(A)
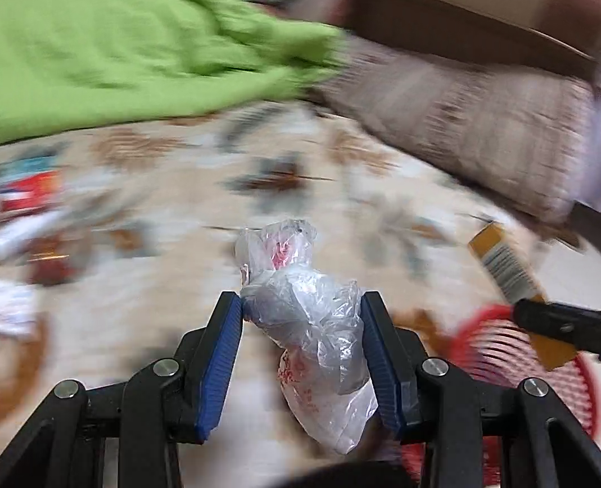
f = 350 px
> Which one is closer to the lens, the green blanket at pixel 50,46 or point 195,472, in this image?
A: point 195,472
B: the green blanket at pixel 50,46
A
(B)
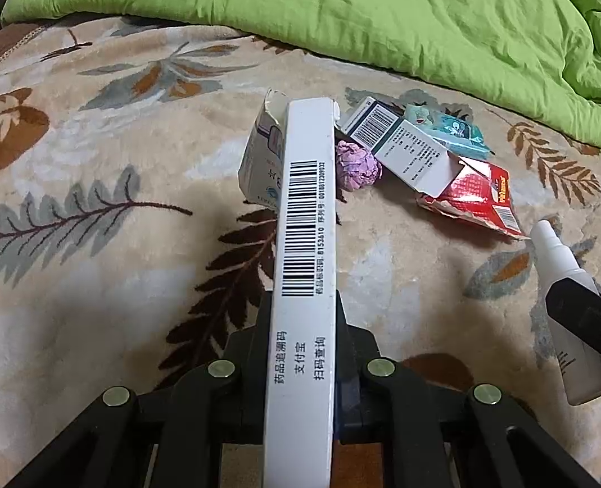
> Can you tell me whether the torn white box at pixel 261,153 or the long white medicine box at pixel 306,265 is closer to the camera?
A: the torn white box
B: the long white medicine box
B
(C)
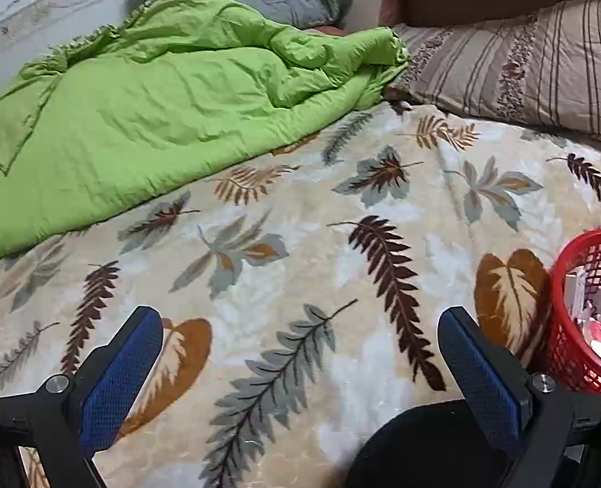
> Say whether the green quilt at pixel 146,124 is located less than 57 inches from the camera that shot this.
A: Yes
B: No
A
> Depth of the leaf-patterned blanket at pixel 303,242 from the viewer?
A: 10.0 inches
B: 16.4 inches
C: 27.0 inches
B
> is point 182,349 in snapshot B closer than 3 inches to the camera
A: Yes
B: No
B
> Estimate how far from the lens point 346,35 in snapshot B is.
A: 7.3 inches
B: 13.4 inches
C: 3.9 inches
B
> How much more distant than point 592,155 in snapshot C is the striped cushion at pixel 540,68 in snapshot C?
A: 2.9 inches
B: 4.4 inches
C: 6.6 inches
A
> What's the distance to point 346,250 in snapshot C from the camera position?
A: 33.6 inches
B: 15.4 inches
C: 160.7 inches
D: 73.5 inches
B
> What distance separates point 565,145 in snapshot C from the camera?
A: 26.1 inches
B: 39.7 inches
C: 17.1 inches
C
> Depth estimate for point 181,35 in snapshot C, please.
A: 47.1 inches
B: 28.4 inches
B
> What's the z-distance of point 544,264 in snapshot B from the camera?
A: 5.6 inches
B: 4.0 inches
A
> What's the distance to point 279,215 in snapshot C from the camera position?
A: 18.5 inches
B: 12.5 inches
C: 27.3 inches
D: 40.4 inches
A
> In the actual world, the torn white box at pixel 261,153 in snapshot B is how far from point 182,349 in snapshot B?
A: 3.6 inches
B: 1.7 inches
A
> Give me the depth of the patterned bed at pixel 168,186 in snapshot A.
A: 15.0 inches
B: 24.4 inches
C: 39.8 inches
A
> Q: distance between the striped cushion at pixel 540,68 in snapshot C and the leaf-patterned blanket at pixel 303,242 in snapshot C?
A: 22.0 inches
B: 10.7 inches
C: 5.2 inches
A
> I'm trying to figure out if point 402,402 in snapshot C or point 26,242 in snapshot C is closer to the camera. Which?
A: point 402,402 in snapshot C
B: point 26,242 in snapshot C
A
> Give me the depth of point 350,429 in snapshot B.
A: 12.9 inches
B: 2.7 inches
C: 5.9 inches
B
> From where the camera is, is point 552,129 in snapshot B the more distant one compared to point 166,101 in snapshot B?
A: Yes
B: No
A
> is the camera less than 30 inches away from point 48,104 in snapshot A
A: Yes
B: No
A
